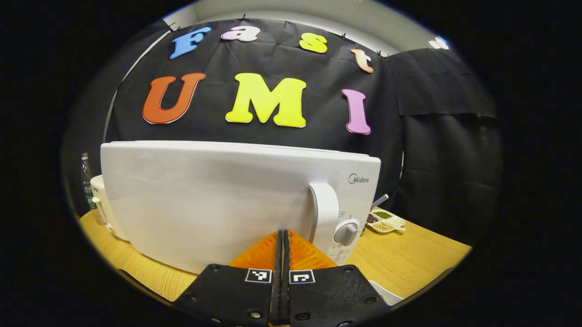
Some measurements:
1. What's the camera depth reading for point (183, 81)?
0.431 metres
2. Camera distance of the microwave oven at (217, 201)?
0.117 metres
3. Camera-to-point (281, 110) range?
0.582 metres
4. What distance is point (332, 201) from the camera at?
0.120 metres
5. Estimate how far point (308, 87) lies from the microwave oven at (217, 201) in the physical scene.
0.682 metres
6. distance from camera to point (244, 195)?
0.122 metres
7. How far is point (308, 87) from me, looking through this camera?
0.609 metres
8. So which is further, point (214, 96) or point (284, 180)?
point (214, 96)
